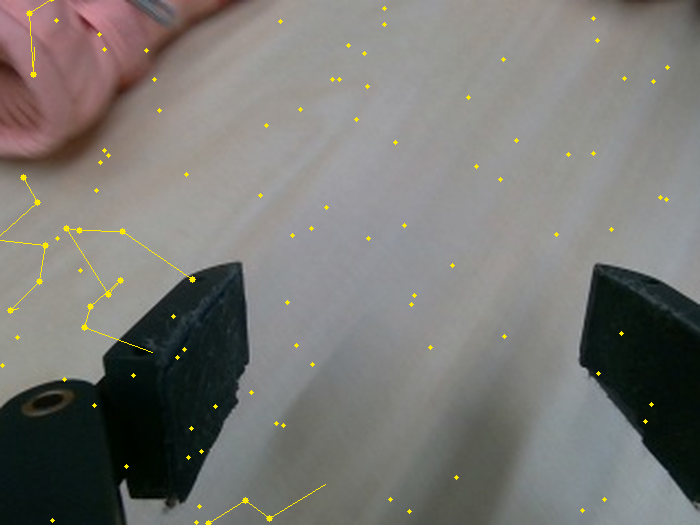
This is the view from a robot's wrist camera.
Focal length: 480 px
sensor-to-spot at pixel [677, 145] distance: 0.162 m
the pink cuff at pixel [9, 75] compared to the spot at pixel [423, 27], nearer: The pink cuff at pixel [9, 75]
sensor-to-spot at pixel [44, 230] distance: 0.156 m
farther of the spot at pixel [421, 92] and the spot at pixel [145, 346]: The spot at pixel [421, 92]
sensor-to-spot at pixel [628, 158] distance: 0.160 m
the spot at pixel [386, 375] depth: 0.127 m
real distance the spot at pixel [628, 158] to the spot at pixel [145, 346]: 0.164 m
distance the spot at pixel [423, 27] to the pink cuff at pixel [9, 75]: 0.151 m
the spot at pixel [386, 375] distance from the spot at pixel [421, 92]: 0.111 m
